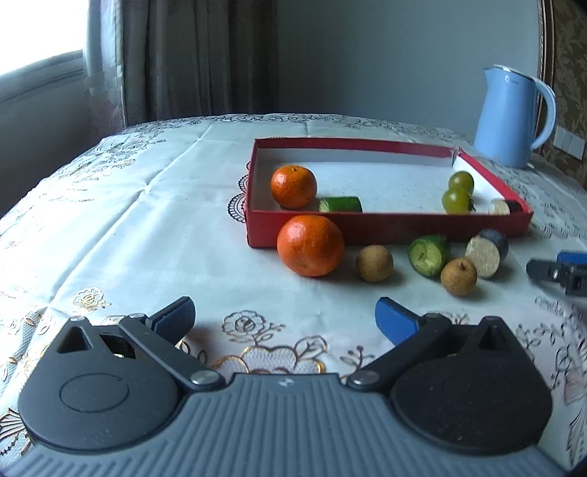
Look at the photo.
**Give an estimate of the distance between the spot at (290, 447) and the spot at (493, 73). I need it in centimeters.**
73.0 centimeters

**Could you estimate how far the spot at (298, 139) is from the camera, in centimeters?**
The camera is 35.1 centimeters from the spot at (298, 139).

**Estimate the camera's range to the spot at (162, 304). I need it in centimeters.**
It's roughly 16.4 centimeters from the lens.

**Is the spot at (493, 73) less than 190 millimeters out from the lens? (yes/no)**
No

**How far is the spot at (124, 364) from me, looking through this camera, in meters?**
That's 0.059 meters.

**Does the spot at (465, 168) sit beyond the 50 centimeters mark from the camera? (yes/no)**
No

